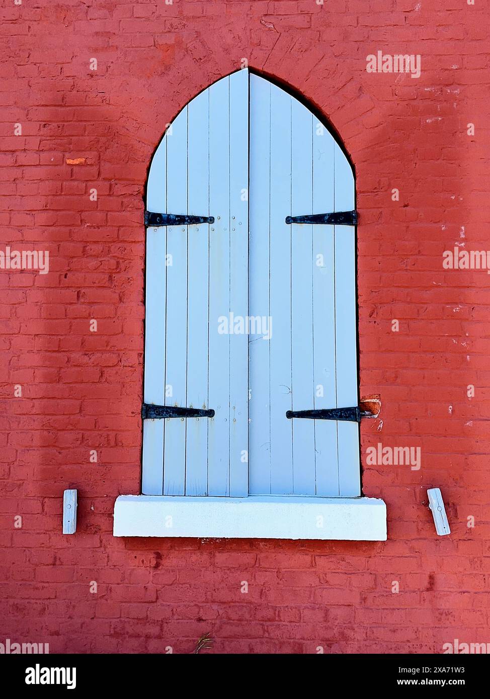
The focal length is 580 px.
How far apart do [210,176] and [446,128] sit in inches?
49.0

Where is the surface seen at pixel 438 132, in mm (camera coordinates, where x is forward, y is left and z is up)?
(2979, -1000, 1125)

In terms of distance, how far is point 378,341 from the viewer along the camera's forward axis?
114 inches

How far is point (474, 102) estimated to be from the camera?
297 cm

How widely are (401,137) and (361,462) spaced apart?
1679mm

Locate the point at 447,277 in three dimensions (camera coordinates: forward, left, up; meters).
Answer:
(2.91, -1.02, 0.37)

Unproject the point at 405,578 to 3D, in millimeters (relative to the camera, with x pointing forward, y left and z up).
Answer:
(2773, -774, -1103)

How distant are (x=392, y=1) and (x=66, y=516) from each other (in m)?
3.12

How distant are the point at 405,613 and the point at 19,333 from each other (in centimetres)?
235

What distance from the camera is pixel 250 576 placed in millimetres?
2805

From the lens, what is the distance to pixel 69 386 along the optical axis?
2930 mm

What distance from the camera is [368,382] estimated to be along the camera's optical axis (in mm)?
2896

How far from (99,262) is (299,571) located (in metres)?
1.84

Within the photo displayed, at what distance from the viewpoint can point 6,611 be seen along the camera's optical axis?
9.30 feet

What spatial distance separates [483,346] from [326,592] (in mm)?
1432

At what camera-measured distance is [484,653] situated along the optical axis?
2742mm

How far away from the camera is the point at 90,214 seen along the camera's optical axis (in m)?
3.00

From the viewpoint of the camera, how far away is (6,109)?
3.06 metres
